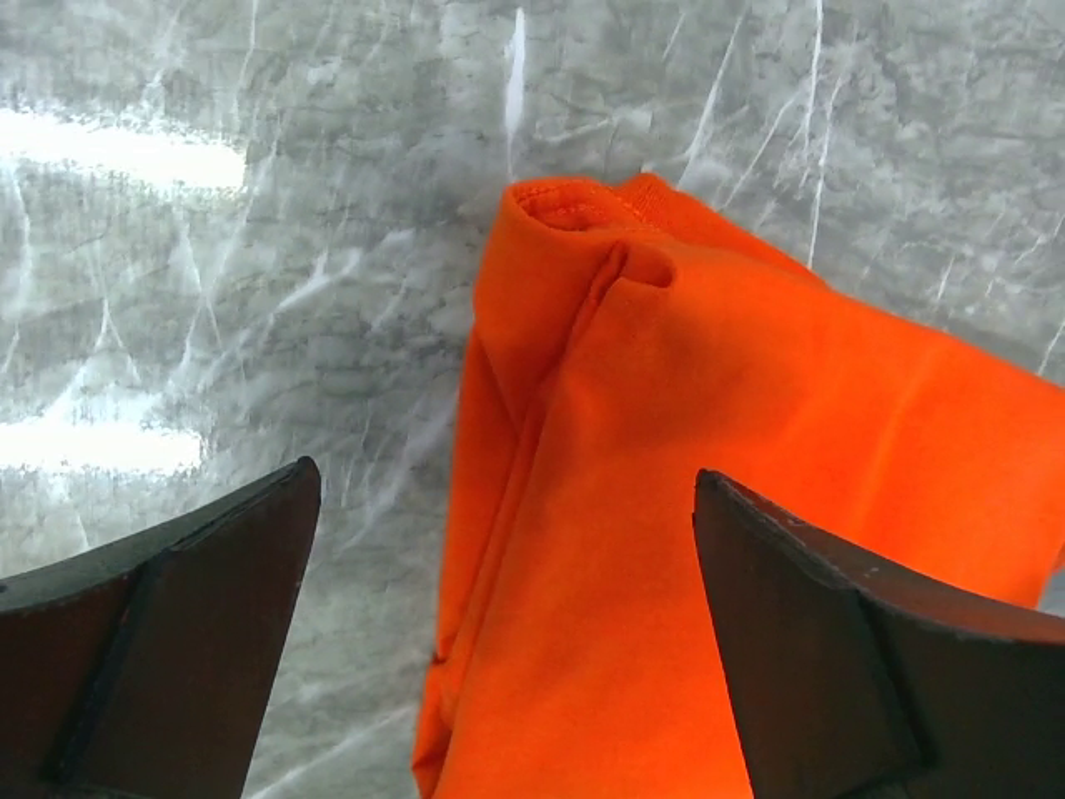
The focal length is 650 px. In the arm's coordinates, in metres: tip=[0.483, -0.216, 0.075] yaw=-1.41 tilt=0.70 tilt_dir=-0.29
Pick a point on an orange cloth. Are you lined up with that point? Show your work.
Orange cloth: at (649, 483)
Going straight down, the gripper lands at: (451, 418)
Gap right in the picture ≈ 0.054 m
Gap up in the picture ≈ -0.017 m
Picture right, in the arm's axes = (cos(yaw), sin(yaw)) = (cos(-1.41), sin(-1.41)) = (0.160, -0.987)
Picture up, in the arm's axes = (-sin(yaw), cos(yaw)) = (0.987, 0.160)
Move = gap right × picture right + gap up × picture up = 0.054 × (0.160, -0.987) + (-0.017) × (0.987, 0.160) = (-0.008, -0.056) m
Target = tip + move = (0.483, -0.216) + (-0.008, -0.056) = (0.475, -0.272) m
Distance to move = √((-0.008)² + (-0.056)²) = 0.057 m
Lined up (within 0.02 m)? 0.057 ≥ 0.02, so no
